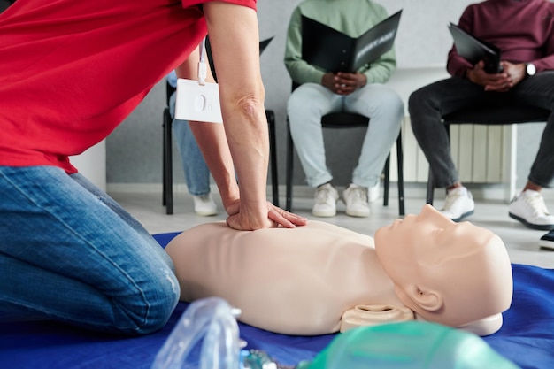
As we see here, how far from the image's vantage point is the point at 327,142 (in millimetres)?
3957

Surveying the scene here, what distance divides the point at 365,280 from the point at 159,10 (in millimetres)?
575

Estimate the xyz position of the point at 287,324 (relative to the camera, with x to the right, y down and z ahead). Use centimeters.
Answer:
(2, 24, 104)

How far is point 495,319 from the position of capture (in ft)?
3.36

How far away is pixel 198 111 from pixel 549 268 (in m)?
1.07

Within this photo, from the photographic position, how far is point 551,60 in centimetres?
268

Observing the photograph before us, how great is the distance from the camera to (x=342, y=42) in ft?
8.41

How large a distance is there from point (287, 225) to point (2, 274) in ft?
1.66

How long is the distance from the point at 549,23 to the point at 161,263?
8.20 ft

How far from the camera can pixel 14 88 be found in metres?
0.96

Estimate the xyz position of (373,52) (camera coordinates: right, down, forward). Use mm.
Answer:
(427, -587, 2684)

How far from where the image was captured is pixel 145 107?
411 centimetres

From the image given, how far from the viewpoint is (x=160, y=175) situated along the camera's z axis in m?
4.18

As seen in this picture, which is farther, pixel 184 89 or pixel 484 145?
pixel 484 145

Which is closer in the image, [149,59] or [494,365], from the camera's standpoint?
[494,365]

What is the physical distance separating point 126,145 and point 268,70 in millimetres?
1117

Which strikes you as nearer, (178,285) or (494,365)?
(494,365)

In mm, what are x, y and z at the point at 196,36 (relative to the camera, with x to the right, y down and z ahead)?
(-144, -266, 1085)

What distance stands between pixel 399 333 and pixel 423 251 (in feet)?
1.62

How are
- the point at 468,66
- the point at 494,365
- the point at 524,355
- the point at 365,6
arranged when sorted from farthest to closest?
the point at 365,6
the point at 468,66
the point at 524,355
the point at 494,365

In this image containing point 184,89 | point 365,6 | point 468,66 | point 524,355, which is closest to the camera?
point 524,355

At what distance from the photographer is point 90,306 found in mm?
1005

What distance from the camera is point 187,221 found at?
266 centimetres
